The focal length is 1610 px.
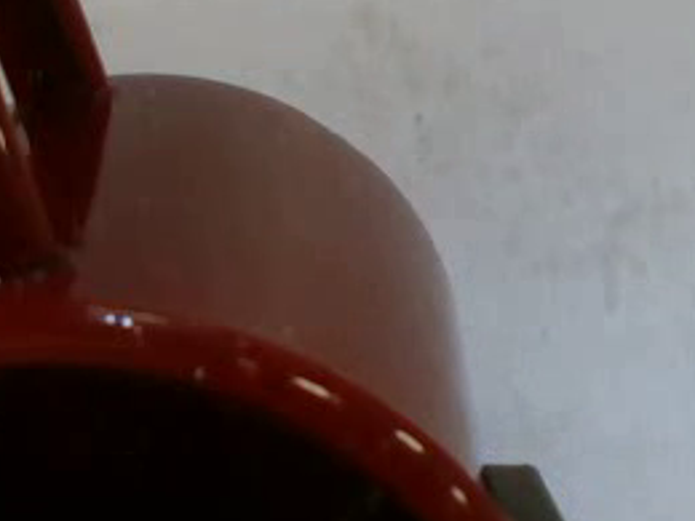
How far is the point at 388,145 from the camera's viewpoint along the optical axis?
310 millimetres

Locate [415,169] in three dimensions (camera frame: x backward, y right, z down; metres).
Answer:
(-0.308, 0.013, -0.017)

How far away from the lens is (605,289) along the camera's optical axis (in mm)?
297

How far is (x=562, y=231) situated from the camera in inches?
11.87

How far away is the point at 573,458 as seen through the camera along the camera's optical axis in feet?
0.95

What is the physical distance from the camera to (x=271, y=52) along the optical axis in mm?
318

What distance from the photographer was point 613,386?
0.29m

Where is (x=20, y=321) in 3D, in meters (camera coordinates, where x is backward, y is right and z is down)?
(-0.123, -0.025, 0.005)

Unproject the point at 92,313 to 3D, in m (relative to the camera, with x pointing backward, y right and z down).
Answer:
(-0.124, -0.020, 0.004)

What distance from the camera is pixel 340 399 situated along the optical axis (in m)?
0.13

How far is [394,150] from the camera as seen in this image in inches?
12.19

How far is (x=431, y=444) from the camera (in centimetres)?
13.1

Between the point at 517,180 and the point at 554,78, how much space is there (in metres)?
0.02
